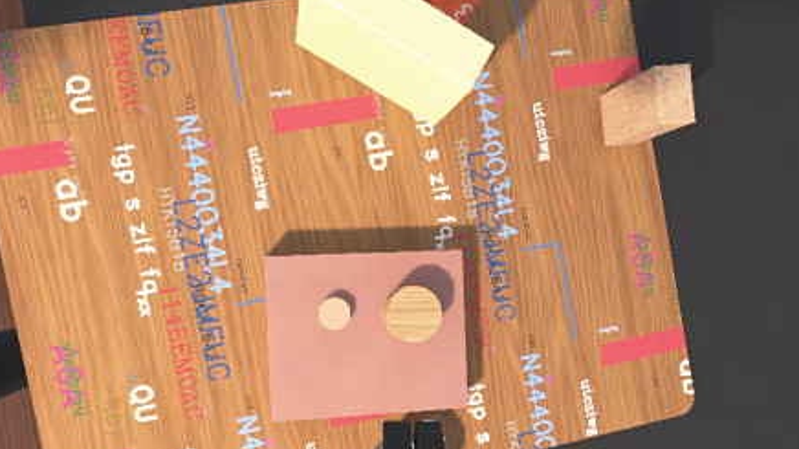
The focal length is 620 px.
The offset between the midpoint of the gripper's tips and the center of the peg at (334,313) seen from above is 3cm.
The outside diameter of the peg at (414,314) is 3cm.
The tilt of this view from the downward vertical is 12 deg.
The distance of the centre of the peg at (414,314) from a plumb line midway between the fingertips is 5cm.
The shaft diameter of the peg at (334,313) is 2cm.
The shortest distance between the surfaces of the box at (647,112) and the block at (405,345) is 12cm.
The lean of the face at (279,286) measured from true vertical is 90 deg.
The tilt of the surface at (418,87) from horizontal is 90 deg.
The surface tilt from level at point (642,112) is 90 deg.
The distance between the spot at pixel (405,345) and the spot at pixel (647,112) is 19cm.
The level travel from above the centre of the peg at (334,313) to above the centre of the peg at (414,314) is 4cm.
